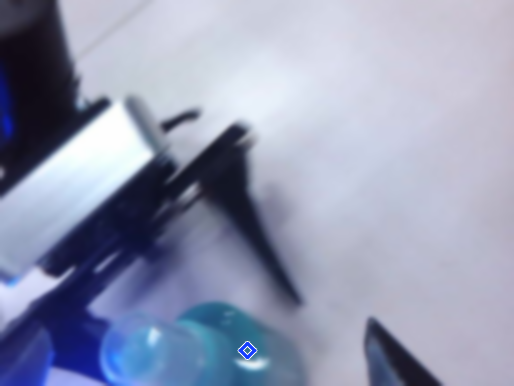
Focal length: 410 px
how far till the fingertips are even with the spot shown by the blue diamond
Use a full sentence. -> The approach-axis offset between the TCP and the spot shown by the blue diamond is 1.3 in.
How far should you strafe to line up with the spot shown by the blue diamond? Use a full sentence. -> The left/right displacement of the spot shown by the blue diamond relative to the tool tip is 0.3 in right.
